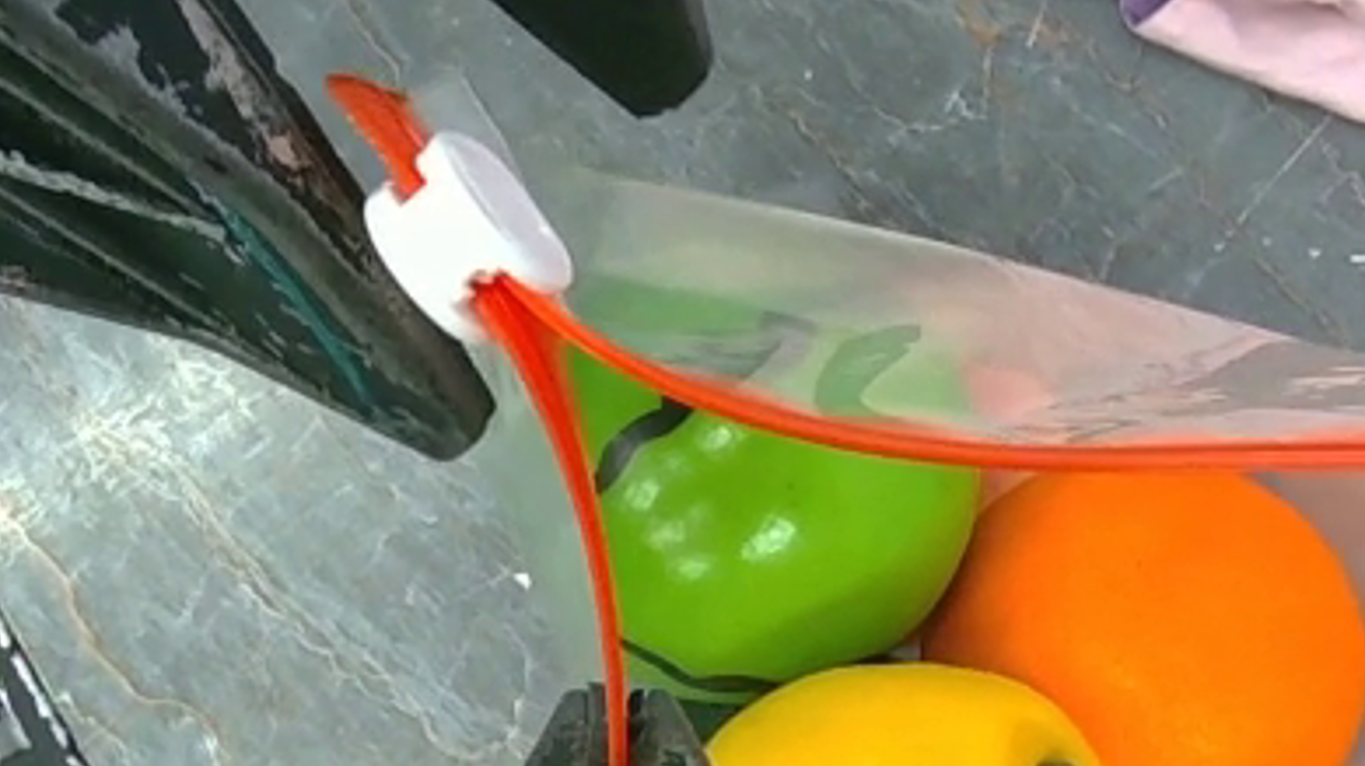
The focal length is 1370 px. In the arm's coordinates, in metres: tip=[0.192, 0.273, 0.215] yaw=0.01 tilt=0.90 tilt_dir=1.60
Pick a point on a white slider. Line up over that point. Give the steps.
White slider: at (470, 225)
Where the gripper would land: (639, 625)
Error right in the picture ≈ -0.012 m
Error up in the picture ≈ 0.044 m
Picture right, in the arm's axes = (cos(yaw), sin(yaw)) = (cos(0.01), sin(0.01)) = (1.000, 0.010)
Picture up, in the arm's axes = (-sin(yaw), cos(yaw)) = (-0.010, 1.000)
Move = error right * picture right + error up * picture up = -0.012 * (1.000, 0.010) + 0.044 * (-0.010, 1.000) = (-0.012, 0.044) m
Target = tip + move = (0.192, 0.273) + (-0.012, 0.044) = (0.180, 0.317) m
Length of the move = sqrt((-0.012)^2 + 0.044^2) = 0.046 m
Already lined up (within 0.02 m)? 0.046 >= 0.02, so no
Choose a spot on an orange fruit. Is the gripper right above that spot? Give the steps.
Orange fruit: at (1177, 680)
Where the gripper would land: (639, 625)
Error right in the picture ≈ 0.091 m
Error up in the picture ≈ -0.003 m
Picture right, in the arm's axes = (cos(yaw), sin(yaw)) = (cos(0.01), sin(0.01)) = (1.000, 0.010)
Picture up, in the arm's axes = (-sin(yaw), cos(yaw)) = (-0.010, 1.000)
Move = error right * picture right + error up * picture up = 0.091 * (1.000, 0.010) + (-0.003) * (-0.010, 1.000) = (0.091, -0.002) m
Target = tip + move = (0.192, 0.273) + (0.091, -0.002) = (0.283, 0.271) m
Length of the move = sqrt(0.091^2 + (-0.002)^2) = 0.091 m
Lined up (within 0.02 m)? 0.091 >= 0.02, so no
